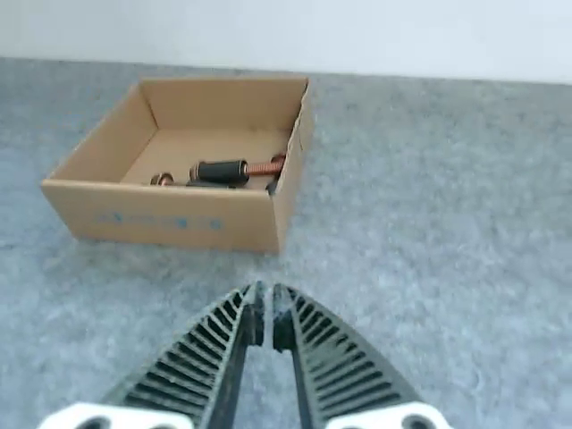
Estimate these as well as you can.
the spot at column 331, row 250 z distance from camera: 25.8 cm
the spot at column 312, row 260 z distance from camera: 25.3 cm
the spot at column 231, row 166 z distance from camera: 29.1 cm
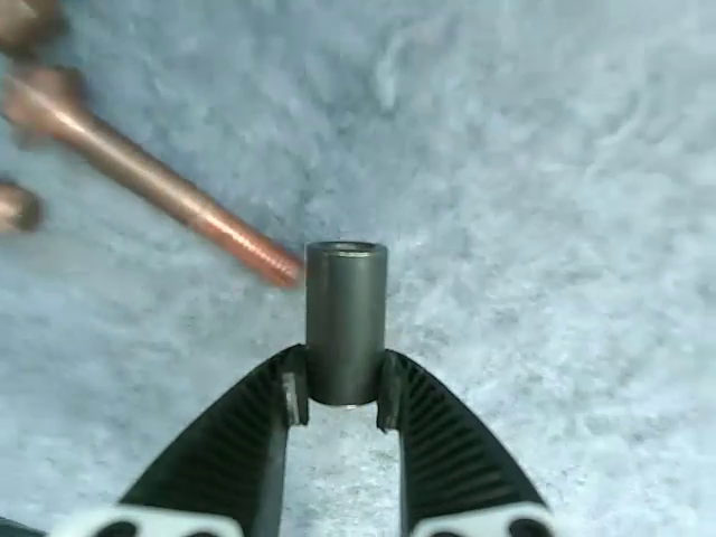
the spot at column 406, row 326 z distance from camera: 14.2 cm
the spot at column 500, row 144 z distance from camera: 11.4 cm
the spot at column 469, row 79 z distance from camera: 10.8 cm
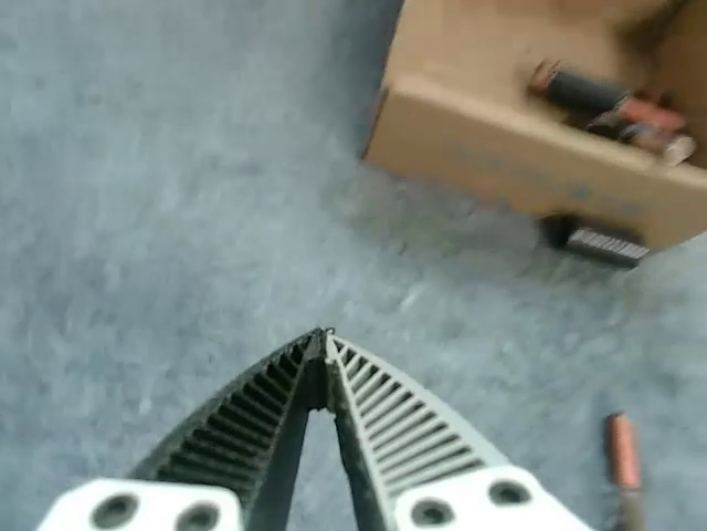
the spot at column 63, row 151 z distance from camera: 21.0 cm
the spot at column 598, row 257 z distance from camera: 21.9 cm
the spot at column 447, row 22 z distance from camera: 27.5 cm
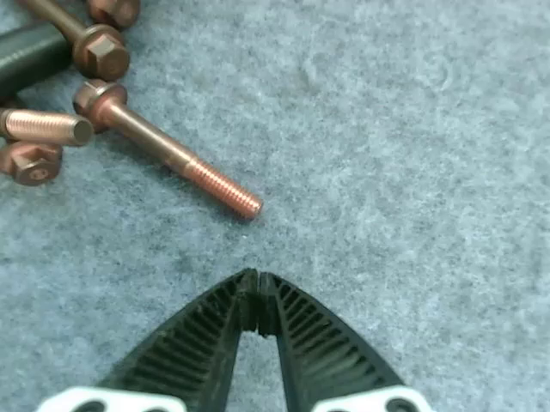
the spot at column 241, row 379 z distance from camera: 13.2 cm
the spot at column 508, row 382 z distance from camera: 13.4 cm
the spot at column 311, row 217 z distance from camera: 14.1 cm
